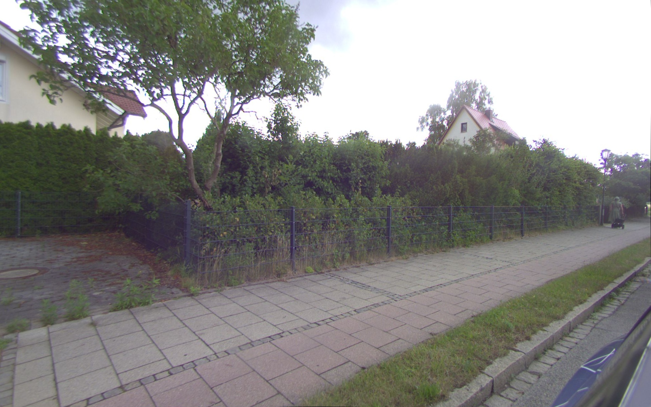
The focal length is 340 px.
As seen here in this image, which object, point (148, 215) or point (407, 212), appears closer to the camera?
point (148, 215)

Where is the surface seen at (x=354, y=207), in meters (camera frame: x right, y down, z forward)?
(0.78, 0.18, 7.81)

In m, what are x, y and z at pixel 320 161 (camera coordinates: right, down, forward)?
(-0.03, -0.90, 8.25)

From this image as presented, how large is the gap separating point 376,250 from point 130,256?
4.75m

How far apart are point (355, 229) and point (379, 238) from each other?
52cm

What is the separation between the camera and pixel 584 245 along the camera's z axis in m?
9.94

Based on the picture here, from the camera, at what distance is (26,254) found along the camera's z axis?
622cm

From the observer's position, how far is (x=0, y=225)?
7.80m

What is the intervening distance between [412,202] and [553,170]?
371 inches

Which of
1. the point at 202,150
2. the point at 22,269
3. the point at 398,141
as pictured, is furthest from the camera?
the point at 398,141

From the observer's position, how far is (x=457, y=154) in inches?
381

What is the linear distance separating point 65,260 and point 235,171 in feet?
11.4

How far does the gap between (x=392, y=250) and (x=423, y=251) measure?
3.47 ft

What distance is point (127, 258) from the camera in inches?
244

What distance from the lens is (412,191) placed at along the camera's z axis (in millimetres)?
9202

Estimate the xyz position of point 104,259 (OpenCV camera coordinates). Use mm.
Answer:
(-3899, 1032, 6061)

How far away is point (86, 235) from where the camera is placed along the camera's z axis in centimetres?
856

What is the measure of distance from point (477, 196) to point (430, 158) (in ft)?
7.89

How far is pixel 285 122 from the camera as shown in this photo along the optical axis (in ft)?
26.2

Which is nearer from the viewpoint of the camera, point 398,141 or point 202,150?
point 202,150

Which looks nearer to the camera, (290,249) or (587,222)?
(290,249)

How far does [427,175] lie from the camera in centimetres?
985

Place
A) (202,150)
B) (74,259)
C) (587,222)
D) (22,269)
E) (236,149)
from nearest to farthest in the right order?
(22,269) < (74,259) < (202,150) < (236,149) < (587,222)
